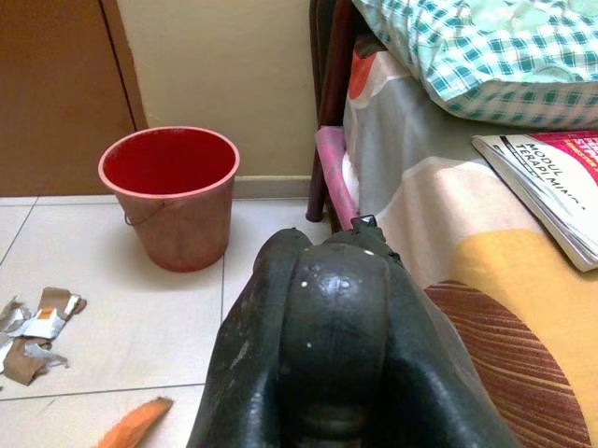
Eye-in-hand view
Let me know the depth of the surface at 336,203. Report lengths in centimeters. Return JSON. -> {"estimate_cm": 74.2}
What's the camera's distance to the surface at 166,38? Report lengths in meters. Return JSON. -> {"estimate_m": 0.865}
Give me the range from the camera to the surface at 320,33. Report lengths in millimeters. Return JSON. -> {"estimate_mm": 834}
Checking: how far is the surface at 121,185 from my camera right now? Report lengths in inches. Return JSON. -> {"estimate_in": 34.7}
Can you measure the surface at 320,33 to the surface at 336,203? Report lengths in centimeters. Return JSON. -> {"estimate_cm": 39.2}
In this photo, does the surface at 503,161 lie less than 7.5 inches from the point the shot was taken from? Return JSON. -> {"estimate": false}
